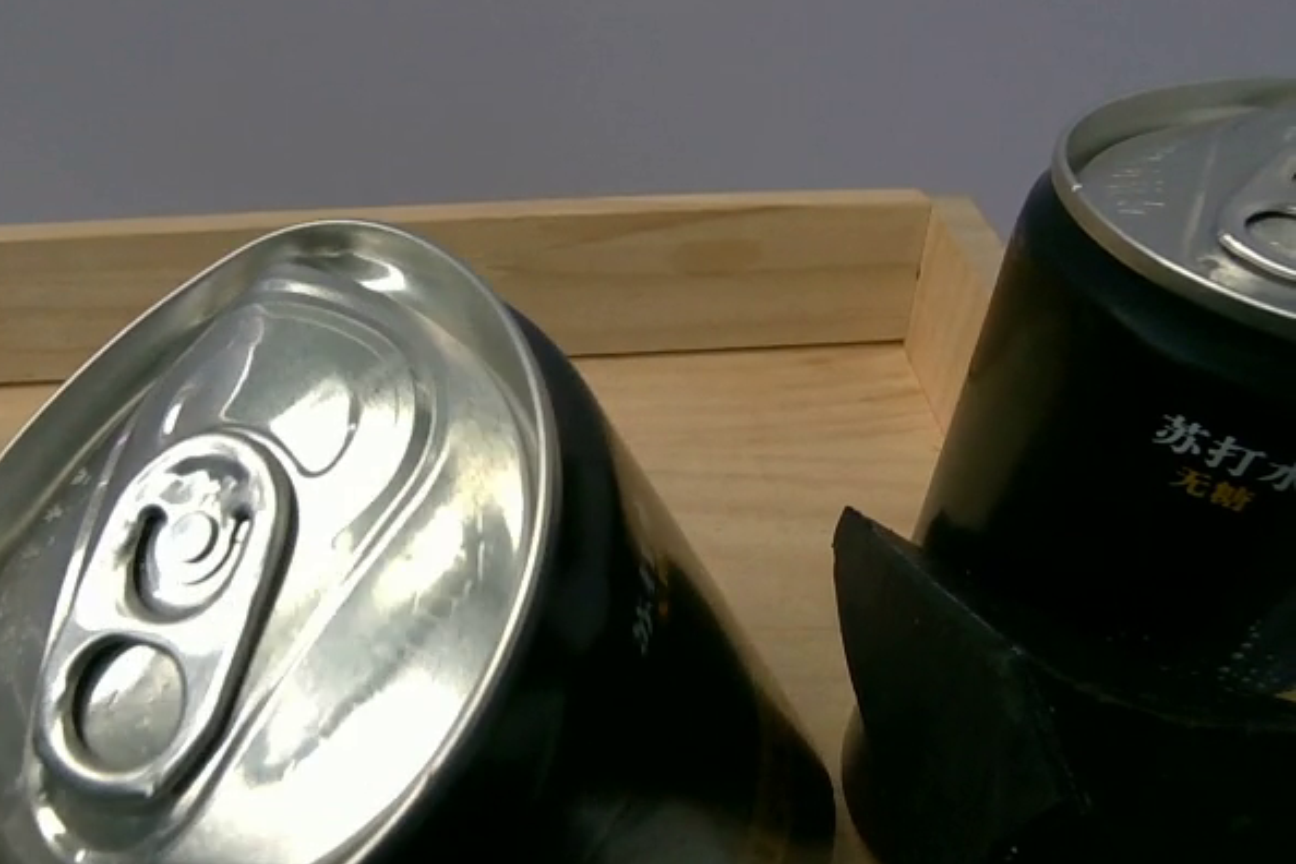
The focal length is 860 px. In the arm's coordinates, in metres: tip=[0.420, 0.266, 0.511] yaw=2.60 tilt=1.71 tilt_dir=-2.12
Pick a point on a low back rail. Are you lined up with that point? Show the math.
Low back rail: at (618, 258)
Where the gripper would land, going straight down: (603, 734)
Offset right in the image ≈ 0.004 m
Offset up in the image ≈ 0.140 m
Image right, in the arm's axes = (cos(yaw), sin(yaw)) = (cos(2.60), sin(2.60)) = (-0.857, 0.516)
Image up, in the arm's axes = (-sin(yaw), cos(yaw)) = (-0.516, -0.857)
Move = offset right × image right + offset up × image up = 0.004 × (-0.857, 0.516) + 0.140 × (-0.516, -0.857) = (-0.076, -0.118) m
Goal = tip + move = (0.420, 0.266) + (-0.076, -0.118) = (0.344, 0.148) m
Length of the move = √((-0.076)² + (-0.118)²) = 0.140 m
Lined up (within 0.02 m)? 0.140 ≥ 0.02, so no
